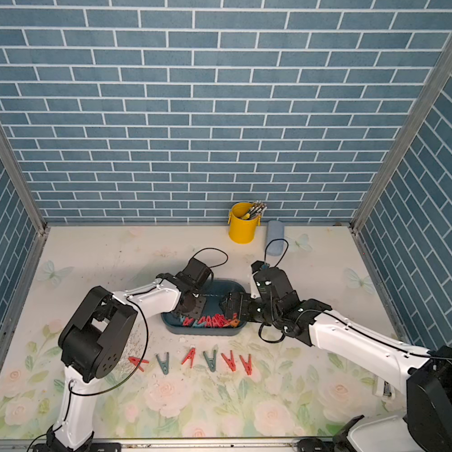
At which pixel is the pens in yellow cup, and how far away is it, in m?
(255, 211), 1.054 m
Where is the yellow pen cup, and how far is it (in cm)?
(242, 229), 114.8 cm
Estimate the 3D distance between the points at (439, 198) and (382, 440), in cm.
64.1
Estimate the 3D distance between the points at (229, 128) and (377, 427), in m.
0.807
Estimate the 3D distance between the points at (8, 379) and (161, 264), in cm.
55.5
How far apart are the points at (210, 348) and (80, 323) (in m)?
0.475
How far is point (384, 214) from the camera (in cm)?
111.6
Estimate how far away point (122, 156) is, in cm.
105.0
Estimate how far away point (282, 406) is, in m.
0.837
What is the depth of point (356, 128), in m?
0.978
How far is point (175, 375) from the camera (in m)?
0.881
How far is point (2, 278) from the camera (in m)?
1.028
